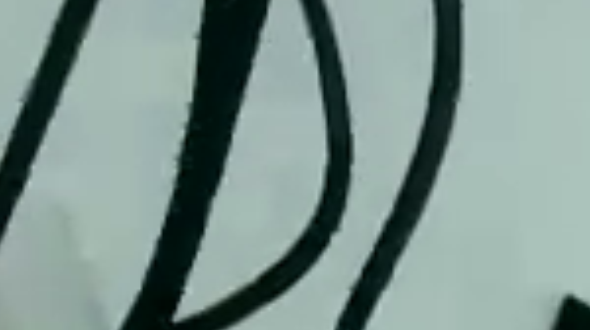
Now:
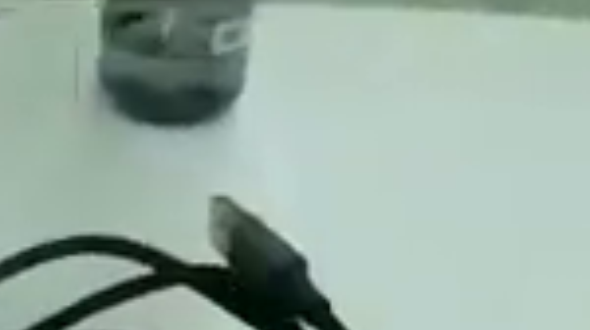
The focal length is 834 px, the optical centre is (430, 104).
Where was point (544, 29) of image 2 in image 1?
out of view
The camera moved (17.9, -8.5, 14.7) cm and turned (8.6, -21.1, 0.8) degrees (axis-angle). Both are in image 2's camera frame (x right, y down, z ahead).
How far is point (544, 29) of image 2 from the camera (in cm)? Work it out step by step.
Same point in image 1: out of view, so can't triangulate
Depth by eye: about 59.2 cm
